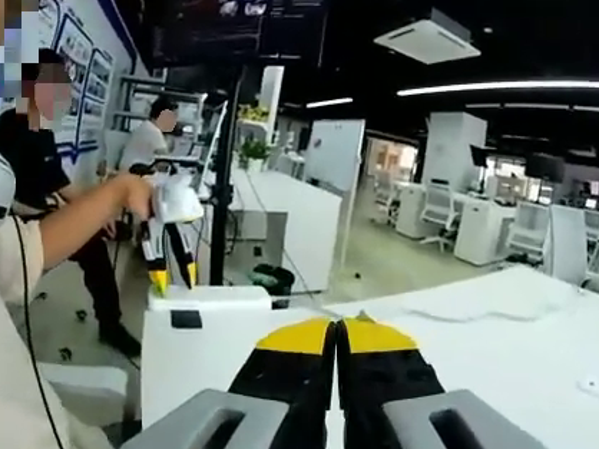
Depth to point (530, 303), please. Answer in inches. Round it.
Approximately 24 in
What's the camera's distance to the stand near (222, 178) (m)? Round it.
Approximately 0.93 m
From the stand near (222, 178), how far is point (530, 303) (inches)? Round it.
Approximately 38 in
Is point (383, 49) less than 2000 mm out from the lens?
No
